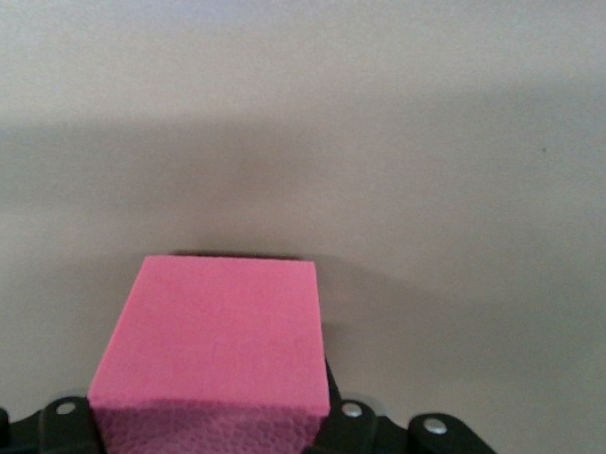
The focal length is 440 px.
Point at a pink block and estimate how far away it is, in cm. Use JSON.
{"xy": [208, 391], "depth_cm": 10.8}
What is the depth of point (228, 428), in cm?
10.8
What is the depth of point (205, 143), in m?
0.147
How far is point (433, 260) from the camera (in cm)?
15.9
